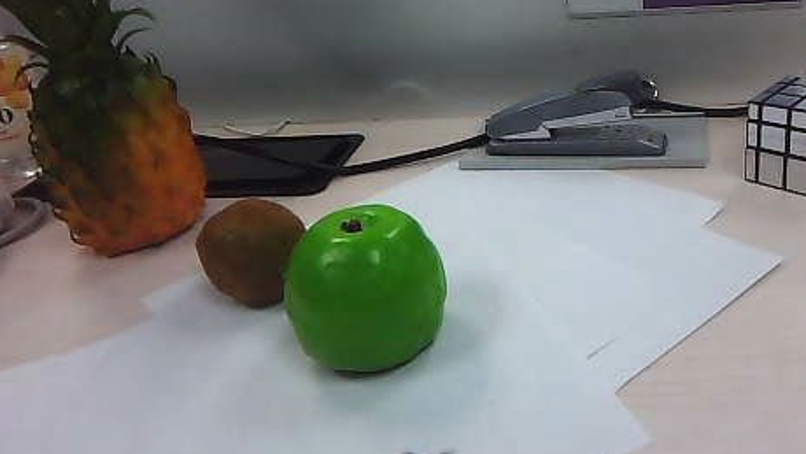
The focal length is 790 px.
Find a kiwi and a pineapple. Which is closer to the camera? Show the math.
Kiwi: pixel (249, 249), depth: about 44.0 cm
Pineapple: pixel (109, 137), depth: about 49.6 cm
Comparison: 44.0 < 49.6
Answer: kiwi
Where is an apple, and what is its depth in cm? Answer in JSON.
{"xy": [367, 286], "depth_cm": 36.5}
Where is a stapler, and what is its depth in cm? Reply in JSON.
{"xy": [577, 121], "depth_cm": 59.1}
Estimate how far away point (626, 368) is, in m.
0.374
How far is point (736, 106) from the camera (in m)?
0.653
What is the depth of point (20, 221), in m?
0.591
